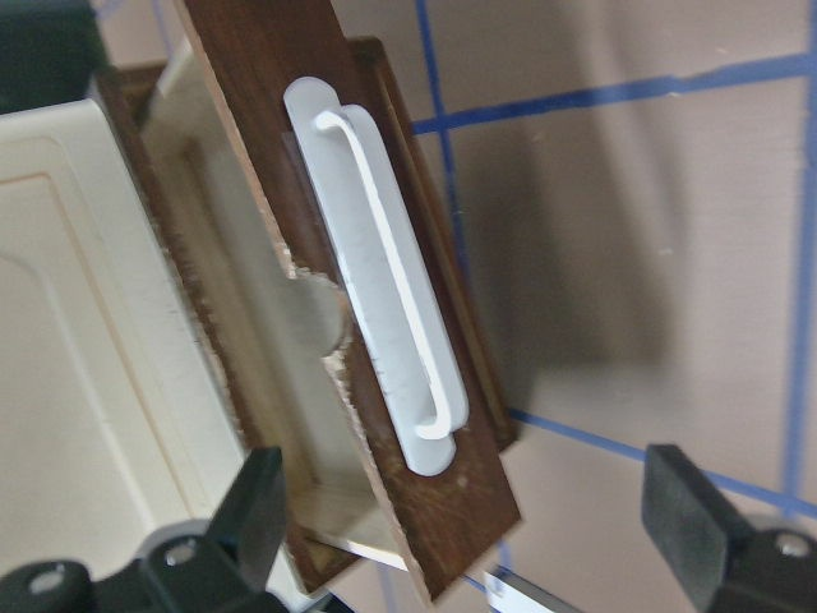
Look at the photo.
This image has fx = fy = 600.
How far do you have to raise or lower the gripper, in its own frame, to point straight at the drawer at pixel (217, 162)?

up: 3.2 inches

Looking down the gripper's axis, how far ahead of the tips is the drawer at pixel (217, 162)?

8.9 inches

The drawer at pixel (217, 162) — left of the gripper or not? (Y/N)

Y

